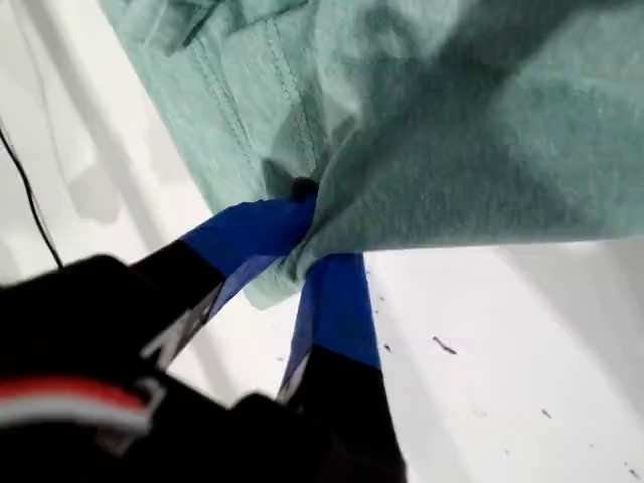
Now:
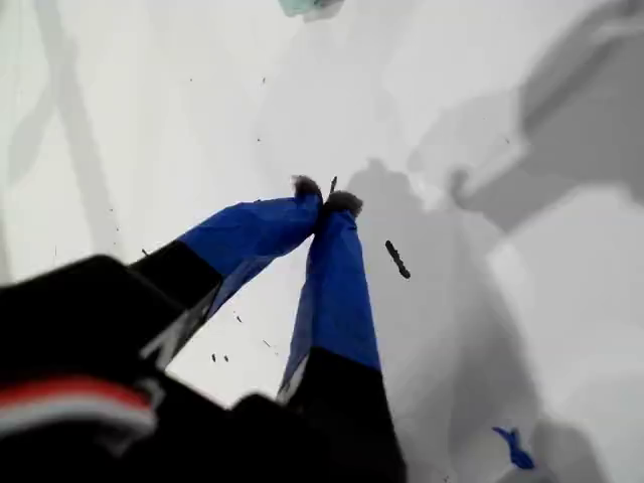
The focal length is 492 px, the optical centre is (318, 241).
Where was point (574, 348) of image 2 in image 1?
out of view
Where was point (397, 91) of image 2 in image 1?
out of view
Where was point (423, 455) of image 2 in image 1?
out of view
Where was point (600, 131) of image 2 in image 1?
out of view
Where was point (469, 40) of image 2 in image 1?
out of view
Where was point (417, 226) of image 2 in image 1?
out of view
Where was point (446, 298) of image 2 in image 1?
out of view
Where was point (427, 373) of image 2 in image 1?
out of view
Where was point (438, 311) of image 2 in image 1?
out of view
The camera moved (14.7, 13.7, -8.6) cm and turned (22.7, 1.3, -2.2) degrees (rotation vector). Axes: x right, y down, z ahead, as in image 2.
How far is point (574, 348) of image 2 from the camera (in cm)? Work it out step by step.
Same point in image 1: out of view, so can't triangulate
Estimated depth ~ 15.6 cm
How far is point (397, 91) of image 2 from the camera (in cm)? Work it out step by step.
Same point in image 1: out of view, so can't triangulate
Estimated depth ~ 18.5 cm
